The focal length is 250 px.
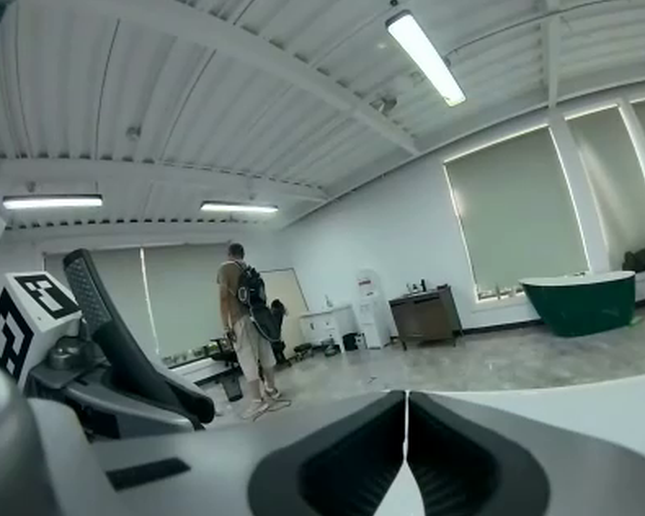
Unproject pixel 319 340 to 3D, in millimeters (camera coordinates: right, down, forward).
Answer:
(-105, 1550, 4607)

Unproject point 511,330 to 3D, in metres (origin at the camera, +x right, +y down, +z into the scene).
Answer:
(2.454, 0.993, 2.517)

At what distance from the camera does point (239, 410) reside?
2667 millimetres

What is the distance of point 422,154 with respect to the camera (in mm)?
3240

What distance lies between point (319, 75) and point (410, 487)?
2.652 metres

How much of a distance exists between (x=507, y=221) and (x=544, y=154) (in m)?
1.092

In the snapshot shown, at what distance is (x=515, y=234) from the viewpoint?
2606mm

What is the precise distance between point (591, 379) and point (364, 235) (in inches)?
148.30

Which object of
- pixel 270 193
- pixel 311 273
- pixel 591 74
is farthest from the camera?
pixel 311 273

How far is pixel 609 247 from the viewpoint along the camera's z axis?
5.368ft

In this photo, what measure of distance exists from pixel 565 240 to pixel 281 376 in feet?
14.843

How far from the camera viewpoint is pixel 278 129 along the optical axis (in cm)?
274.7

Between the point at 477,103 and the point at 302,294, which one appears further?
the point at 302,294

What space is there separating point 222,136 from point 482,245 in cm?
357.6

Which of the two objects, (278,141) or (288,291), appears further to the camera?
(288,291)

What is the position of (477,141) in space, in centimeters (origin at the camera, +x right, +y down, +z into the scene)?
(211.6, -175.2, 286.3)

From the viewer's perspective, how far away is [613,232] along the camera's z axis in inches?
63.05

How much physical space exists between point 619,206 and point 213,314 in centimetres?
685.7

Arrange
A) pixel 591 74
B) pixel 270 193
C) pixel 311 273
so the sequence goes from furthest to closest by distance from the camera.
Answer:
pixel 311 273
pixel 270 193
pixel 591 74

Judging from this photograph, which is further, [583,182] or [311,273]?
[311,273]

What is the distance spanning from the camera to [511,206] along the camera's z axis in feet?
8.596

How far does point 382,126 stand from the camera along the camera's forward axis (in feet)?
8.565

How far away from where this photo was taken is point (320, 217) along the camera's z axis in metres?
5.045
